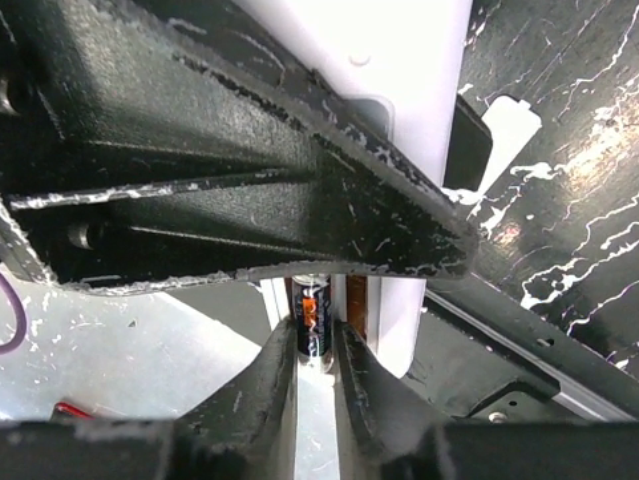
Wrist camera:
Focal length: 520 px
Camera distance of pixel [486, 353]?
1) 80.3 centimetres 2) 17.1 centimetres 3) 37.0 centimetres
3)

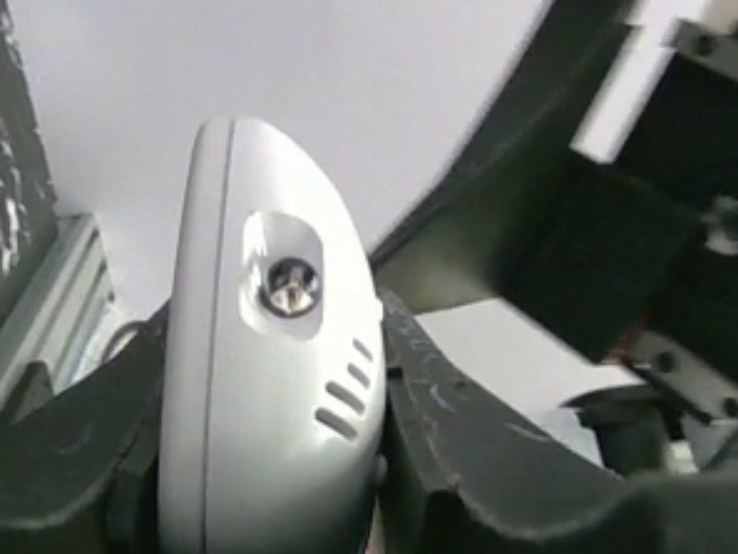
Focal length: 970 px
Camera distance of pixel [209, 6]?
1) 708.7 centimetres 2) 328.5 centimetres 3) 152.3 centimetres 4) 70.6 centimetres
4)

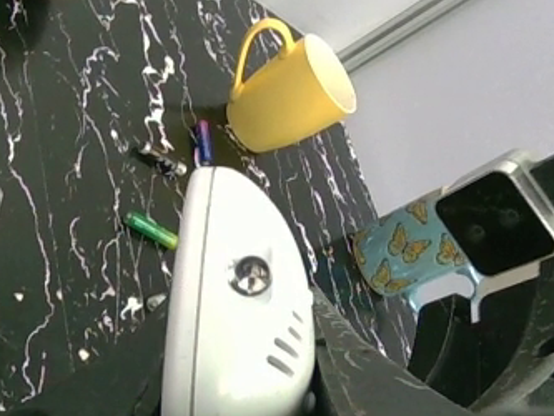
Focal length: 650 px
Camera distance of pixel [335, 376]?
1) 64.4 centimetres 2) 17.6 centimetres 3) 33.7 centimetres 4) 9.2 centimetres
4)

